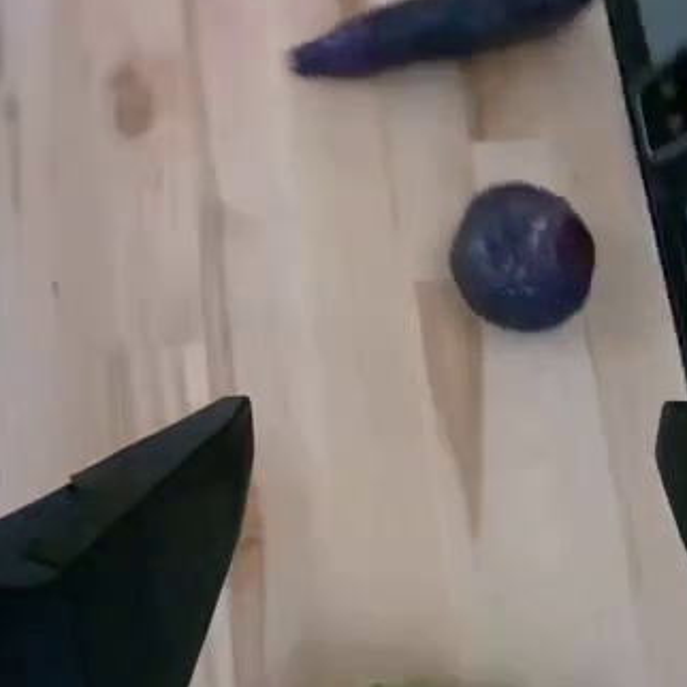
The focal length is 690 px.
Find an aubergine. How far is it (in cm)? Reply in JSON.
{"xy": [446, 20], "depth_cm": 32.3}
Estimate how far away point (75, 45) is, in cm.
30.6
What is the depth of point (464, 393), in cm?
31.5
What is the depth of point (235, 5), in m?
0.331
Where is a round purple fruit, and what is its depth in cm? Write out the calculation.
Position in the image: (523, 257)
Endpoints: (452, 239), (591, 274)
Size in the image = √((591 - 452)² + (274 - 239)²) = 143 px
Actual size ≈ 6.0 cm
Depth = focal length · actual size / size in the image = 690 · 6.0 / 143 = 29.0 cm
